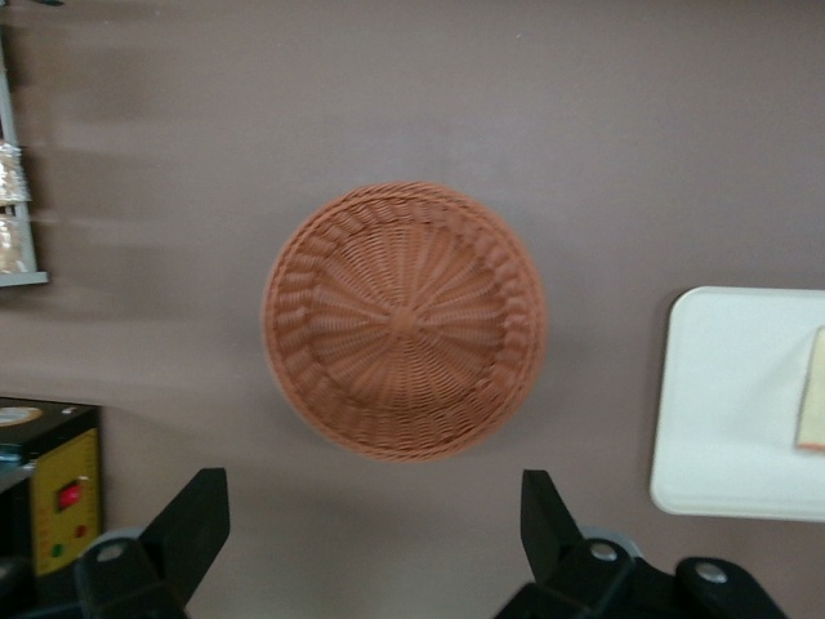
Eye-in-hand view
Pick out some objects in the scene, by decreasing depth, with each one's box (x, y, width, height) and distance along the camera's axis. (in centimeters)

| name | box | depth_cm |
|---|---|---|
| round wicker basket | [263, 183, 284, 277] | 56.1 |
| white cutting board | [651, 288, 174, 233] | 55.7 |
| gray metal rack | [0, 40, 48, 248] | 55.1 |
| black and yellow box | [0, 397, 103, 179] | 52.8 |

